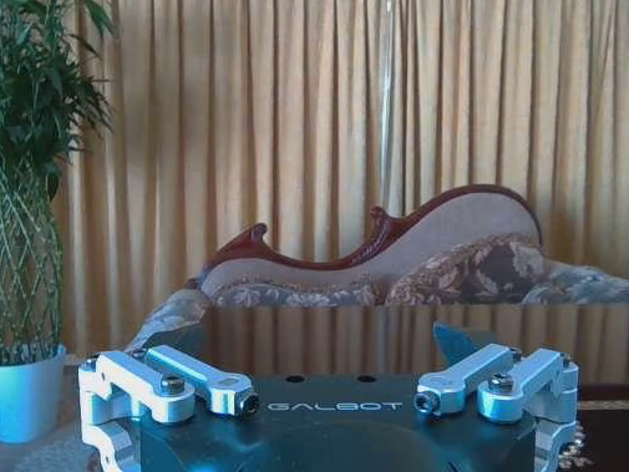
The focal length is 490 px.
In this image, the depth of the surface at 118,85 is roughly 2.66m.
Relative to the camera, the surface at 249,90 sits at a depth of 2.75m.
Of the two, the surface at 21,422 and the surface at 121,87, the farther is the surface at 121,87.
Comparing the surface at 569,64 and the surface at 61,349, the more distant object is the surface at 569,64.
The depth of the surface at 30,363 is 2.11m.
